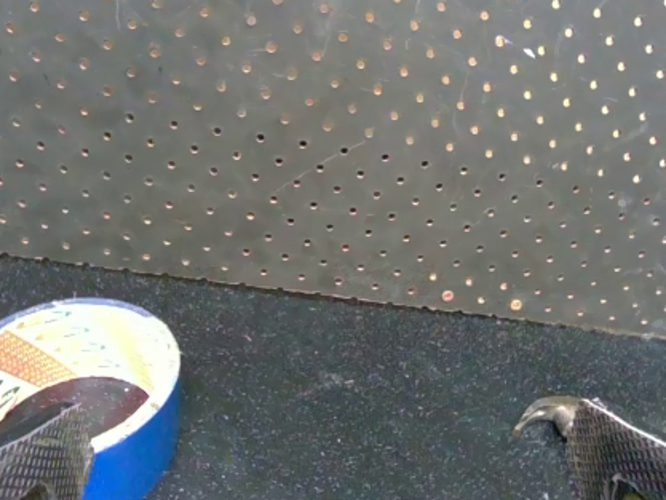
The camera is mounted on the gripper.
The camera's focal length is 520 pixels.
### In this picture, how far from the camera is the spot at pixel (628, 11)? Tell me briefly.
11.7 inches, roughly.

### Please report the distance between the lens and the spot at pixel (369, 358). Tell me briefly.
About 12.6 inches.

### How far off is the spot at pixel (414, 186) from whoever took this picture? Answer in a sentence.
The camera is 13.3 inches from the spot at pixel (414, 186).

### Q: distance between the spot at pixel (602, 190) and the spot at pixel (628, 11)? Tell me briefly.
Roughly 4.3 inches in a straight line.

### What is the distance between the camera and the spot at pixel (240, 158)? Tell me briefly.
12.8 inches from the camera.

